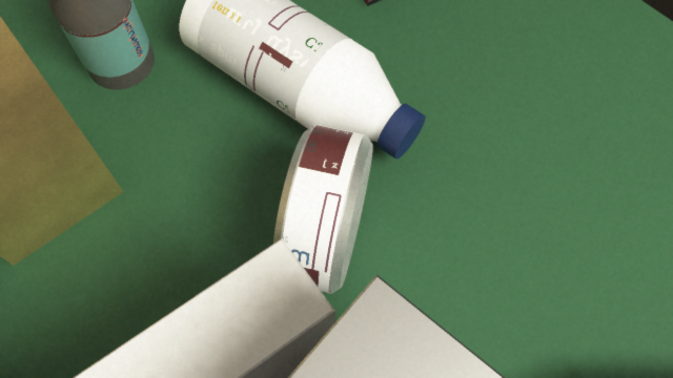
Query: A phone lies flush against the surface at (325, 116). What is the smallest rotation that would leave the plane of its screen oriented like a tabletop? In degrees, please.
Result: 66°
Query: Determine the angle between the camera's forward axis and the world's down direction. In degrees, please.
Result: 24°
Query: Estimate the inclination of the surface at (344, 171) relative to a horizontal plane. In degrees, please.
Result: 6°
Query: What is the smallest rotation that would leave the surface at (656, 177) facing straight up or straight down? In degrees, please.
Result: 0°
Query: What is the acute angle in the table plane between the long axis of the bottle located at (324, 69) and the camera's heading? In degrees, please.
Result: 53°
